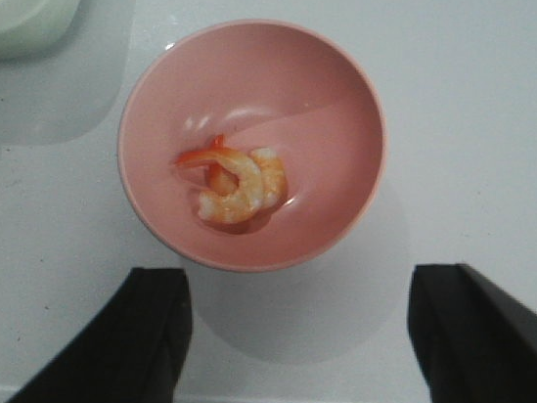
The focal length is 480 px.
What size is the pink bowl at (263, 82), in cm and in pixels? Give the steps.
Real span ≈ 13.5 cm
Edge pixels: (118, 146), (384, 146)
Span in the image = 384 - 118 = 266 px
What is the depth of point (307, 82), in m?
0.285
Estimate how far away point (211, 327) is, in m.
0.275
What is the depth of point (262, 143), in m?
0.297
